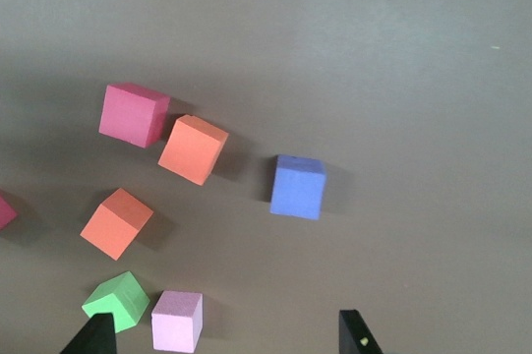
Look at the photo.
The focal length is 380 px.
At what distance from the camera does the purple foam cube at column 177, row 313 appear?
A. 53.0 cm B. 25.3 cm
A.
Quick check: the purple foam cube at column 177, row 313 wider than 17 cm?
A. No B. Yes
A.
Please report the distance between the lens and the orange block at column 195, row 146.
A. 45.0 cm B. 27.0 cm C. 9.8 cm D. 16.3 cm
A.
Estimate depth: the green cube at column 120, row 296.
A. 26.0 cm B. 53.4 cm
B.
